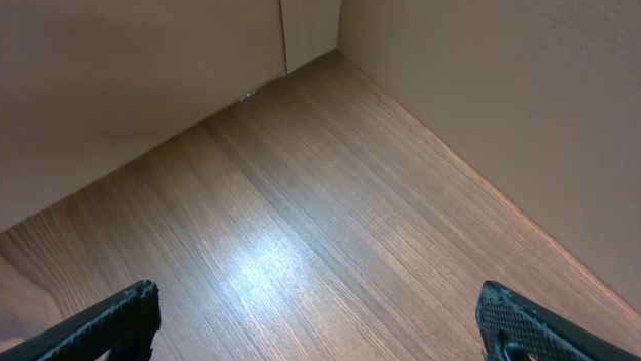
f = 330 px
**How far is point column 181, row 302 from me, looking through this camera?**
40.7 centimetres

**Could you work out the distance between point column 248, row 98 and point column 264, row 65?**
6.2 centimetres

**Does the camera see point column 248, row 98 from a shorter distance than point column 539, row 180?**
no

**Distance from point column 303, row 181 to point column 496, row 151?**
27.2 centimetres

